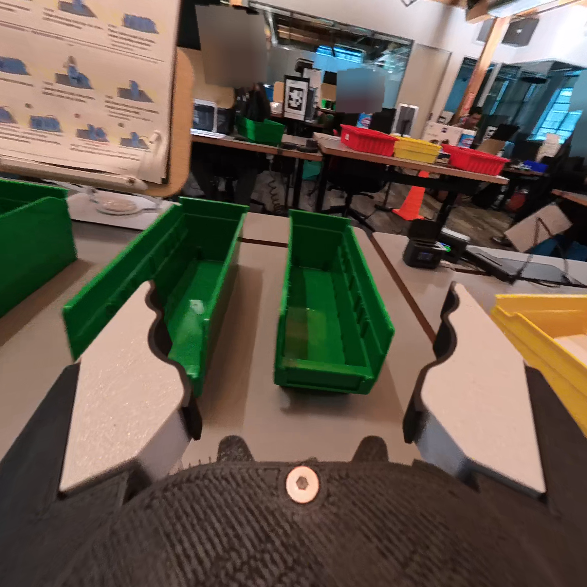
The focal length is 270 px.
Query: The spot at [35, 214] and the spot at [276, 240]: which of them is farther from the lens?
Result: spot at [276, 240]
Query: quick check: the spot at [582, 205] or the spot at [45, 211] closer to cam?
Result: spot at [45, 211]
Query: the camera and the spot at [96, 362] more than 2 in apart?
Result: Yes.
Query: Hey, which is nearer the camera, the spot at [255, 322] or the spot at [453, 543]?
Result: spot at [453, 543]
